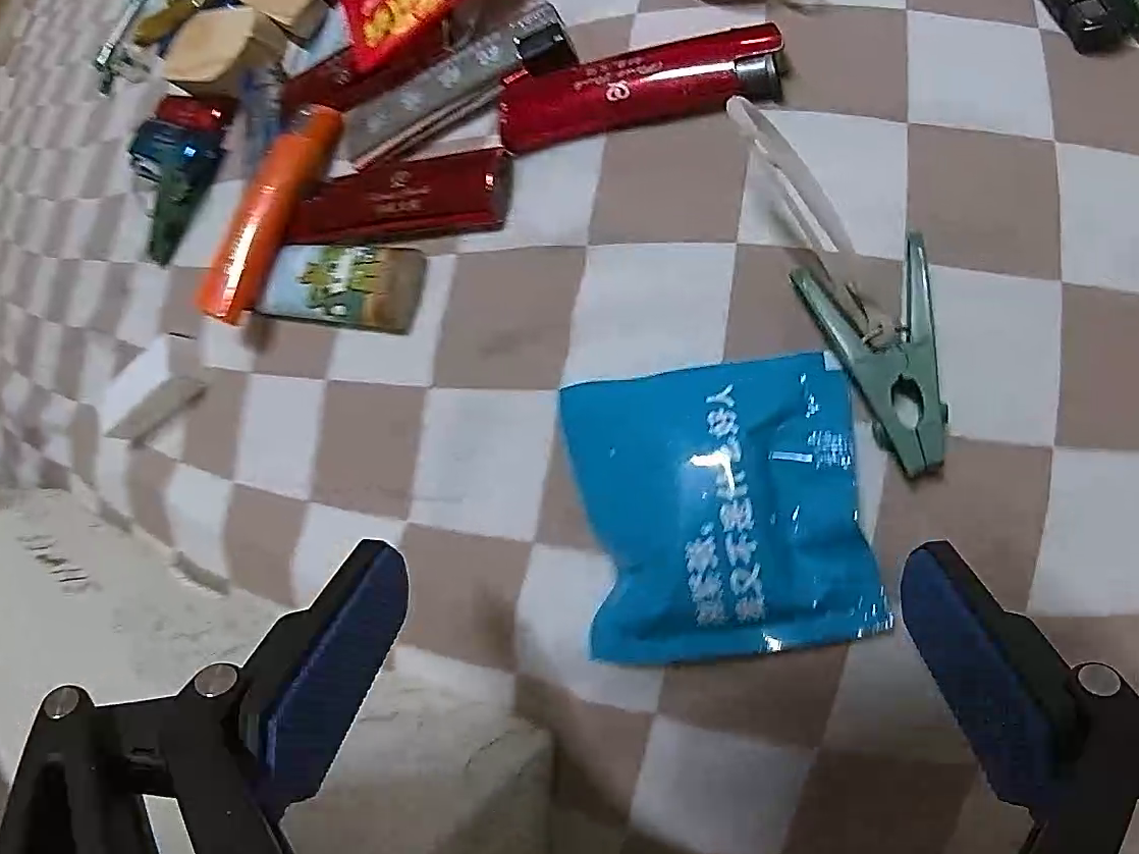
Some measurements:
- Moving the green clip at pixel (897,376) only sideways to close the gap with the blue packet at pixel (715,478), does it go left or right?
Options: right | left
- left
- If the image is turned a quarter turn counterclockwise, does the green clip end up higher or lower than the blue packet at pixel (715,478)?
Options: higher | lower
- higher
